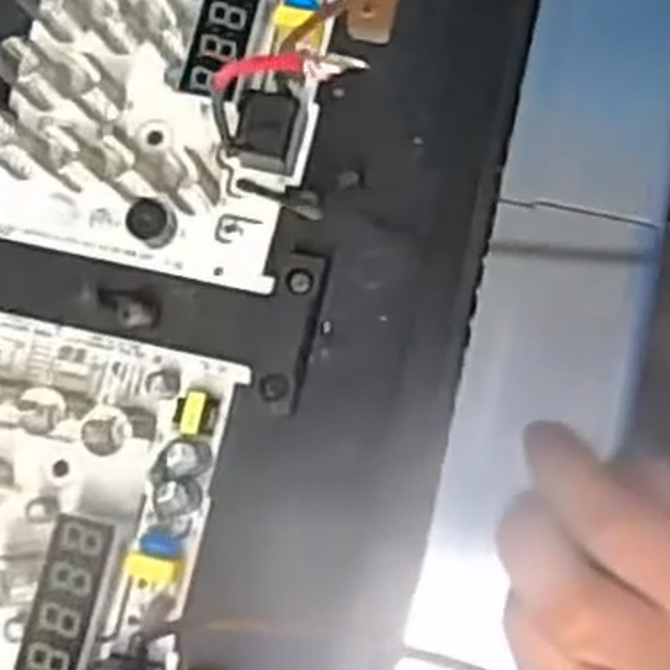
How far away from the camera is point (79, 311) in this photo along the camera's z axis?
1.091ft

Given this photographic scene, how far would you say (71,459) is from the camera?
327mm

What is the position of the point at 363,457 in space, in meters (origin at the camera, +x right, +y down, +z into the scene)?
(0.008, 0.034, 0.322)

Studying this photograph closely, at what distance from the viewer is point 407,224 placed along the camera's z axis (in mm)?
324

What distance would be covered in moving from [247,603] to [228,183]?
118 mm

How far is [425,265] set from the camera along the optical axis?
32.3cm

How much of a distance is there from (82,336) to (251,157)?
0.070 meters

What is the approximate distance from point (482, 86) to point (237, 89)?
0.236 ft

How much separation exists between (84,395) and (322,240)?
0.080 m

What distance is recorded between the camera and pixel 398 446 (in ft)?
1.055

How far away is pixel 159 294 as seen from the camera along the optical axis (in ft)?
1.086

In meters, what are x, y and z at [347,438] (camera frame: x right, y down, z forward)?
(0.004, 0.029, 0.322)

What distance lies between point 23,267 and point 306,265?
0.082 metres

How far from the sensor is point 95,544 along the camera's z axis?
0.305 m

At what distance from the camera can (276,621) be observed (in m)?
0.318

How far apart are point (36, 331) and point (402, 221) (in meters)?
0.109

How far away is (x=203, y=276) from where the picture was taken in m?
0.331

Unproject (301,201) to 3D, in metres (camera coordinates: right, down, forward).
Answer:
(-0.010, -0.039, 0.328)
